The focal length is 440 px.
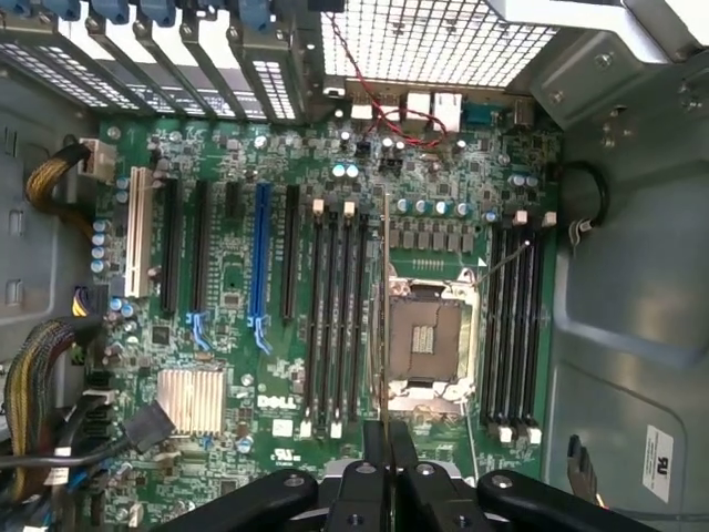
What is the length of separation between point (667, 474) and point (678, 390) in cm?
3.8

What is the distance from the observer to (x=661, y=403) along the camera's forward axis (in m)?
0.192

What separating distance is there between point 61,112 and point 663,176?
34.2 centimetres

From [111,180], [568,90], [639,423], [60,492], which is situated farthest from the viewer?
[111,180]

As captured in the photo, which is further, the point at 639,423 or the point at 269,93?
the point at 269,93

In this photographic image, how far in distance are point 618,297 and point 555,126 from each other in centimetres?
13.7

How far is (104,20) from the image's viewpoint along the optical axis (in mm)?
190

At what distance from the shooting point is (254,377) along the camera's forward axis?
0.306 meters

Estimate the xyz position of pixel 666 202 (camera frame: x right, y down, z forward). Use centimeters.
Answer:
(14.9, -3.3, 20.5)

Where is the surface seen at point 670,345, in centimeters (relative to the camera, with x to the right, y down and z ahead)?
(14.0, 3.3, 19.0)

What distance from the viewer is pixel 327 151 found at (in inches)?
11.99

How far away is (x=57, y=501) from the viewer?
255 millimetres

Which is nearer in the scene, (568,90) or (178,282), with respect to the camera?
(568,90)

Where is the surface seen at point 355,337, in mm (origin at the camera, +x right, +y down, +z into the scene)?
(1, 46, 305)

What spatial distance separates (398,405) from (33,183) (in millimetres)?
254

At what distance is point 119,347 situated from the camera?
0.981 feet

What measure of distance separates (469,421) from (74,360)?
0.265 meters

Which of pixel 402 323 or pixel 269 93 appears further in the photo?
pixel 402 323

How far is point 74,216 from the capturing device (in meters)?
0.282

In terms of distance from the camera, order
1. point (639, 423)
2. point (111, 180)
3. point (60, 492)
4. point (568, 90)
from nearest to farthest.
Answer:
point (639, 423), point (568, 90), point (60, 492), point (111, 180)

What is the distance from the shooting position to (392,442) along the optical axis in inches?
4.69

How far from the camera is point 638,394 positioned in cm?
21.1

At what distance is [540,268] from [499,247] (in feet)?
0.109
